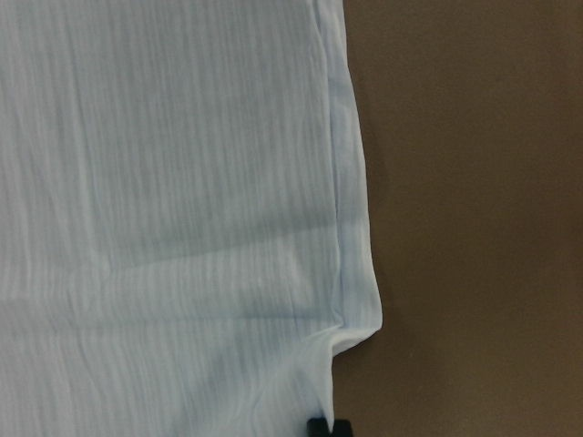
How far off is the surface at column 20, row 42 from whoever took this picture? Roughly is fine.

The surface at column 20, row 42 is at a depth of 20 centimeters.

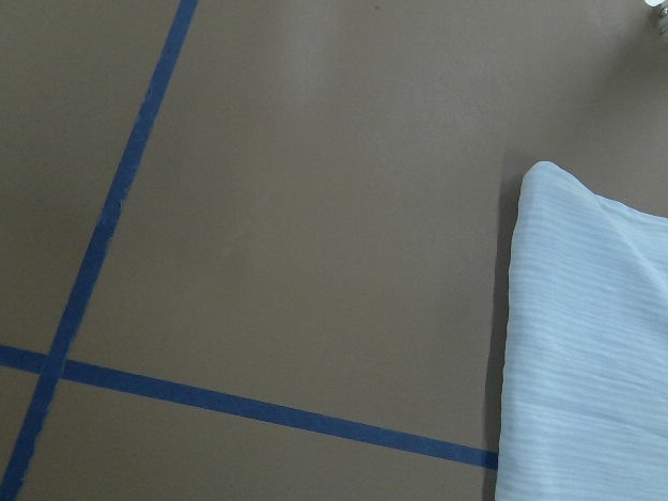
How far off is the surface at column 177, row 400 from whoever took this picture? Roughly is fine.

The surface at column 177, row 400 is at a depth of 26 centimeters.

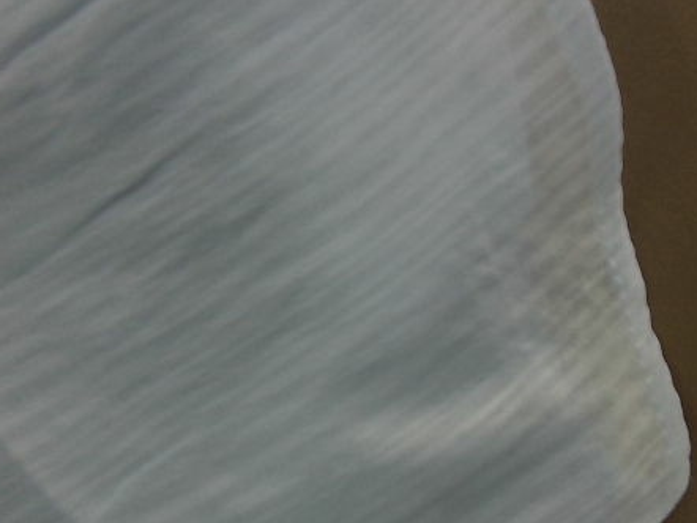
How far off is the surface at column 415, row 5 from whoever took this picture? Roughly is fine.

The surface at column 415, row 5 is at a depth of 15 centimeters.

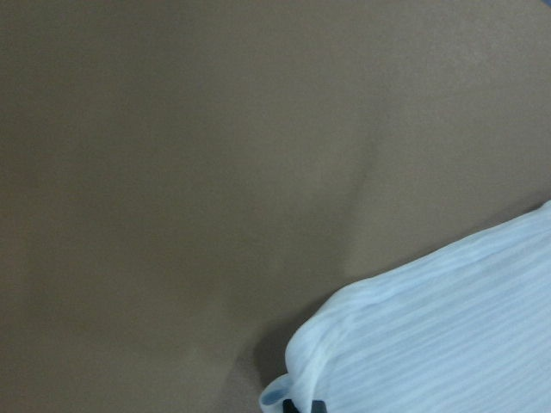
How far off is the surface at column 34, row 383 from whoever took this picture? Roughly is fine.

The surface at column 34, row 383 is at a depth of 15 centimeters.

